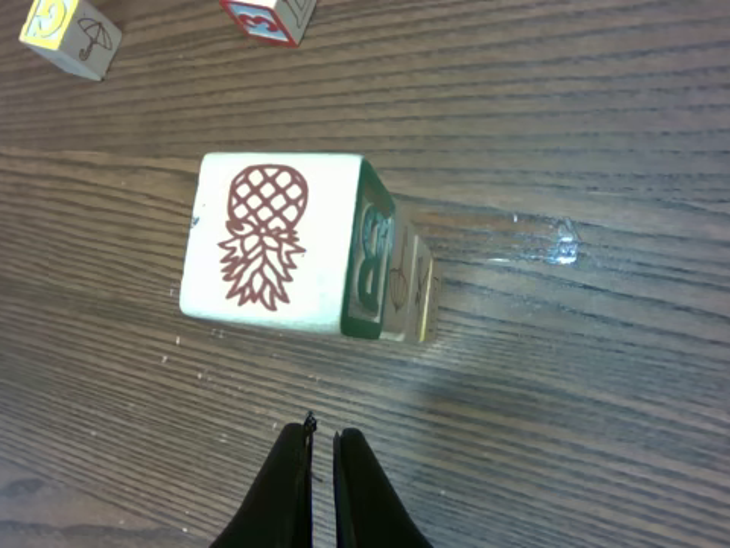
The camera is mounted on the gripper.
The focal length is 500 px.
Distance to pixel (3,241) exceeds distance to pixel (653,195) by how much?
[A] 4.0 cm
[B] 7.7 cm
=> [B] 7.7 cm
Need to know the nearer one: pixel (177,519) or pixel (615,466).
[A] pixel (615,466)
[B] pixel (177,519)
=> [A] pixel (615,466)
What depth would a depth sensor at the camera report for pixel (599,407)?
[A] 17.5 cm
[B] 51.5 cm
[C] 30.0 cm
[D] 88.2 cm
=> [A] 17.5 cm
